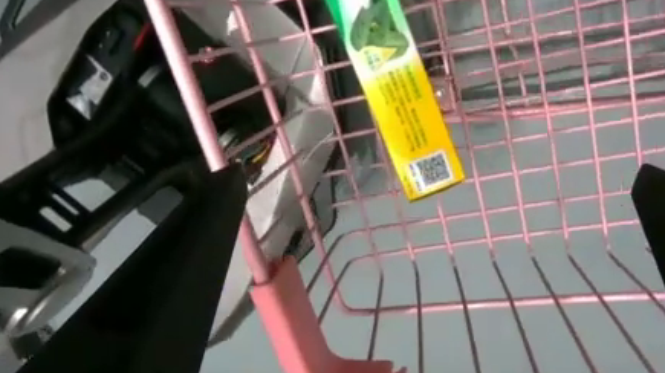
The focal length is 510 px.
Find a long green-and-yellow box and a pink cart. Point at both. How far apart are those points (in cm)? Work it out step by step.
Long green-and-yellow box: at (389, 69), depth ≈ 25.0 cm
Pink cart: at (312, 369), depth ≈ 24.1 cm
Offset in the image plane ≈ 15.0 cm
Depth offset = 25.0 − 24.1 = 0.9 cm
Straight-line distance = √(offset in the image plane² + depth offset²) = √(15.0² + 0.9²) = 15.0 cm
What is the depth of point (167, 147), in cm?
78.6
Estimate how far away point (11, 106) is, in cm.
80.3
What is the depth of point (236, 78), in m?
0.721
